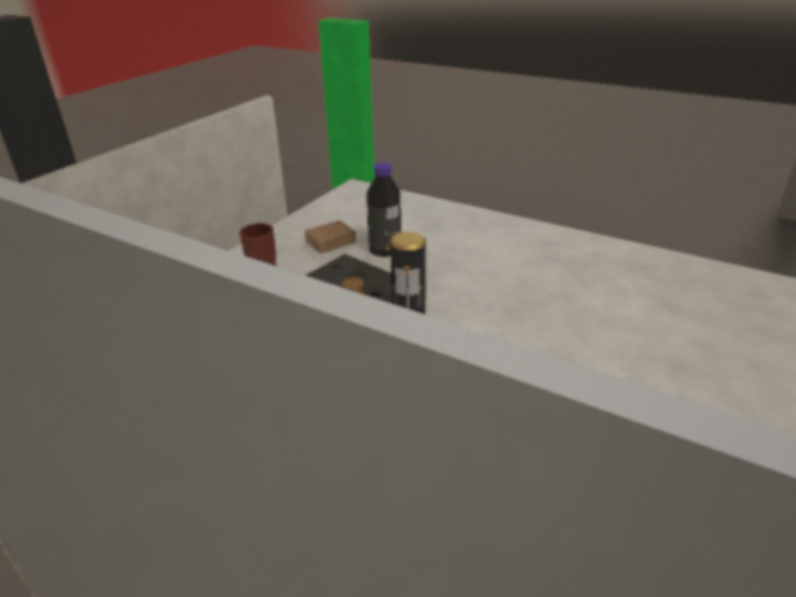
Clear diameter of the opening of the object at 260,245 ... 5.0 cm
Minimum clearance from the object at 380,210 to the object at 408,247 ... 16.5 cm
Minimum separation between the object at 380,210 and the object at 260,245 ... 17.0 cm
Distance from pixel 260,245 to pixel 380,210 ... 21.6 cm
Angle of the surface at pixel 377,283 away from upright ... 89°
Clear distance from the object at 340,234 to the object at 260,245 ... 9.0 cm
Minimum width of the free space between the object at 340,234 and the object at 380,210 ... 3.0 cm
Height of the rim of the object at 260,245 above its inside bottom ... 8.2 cm
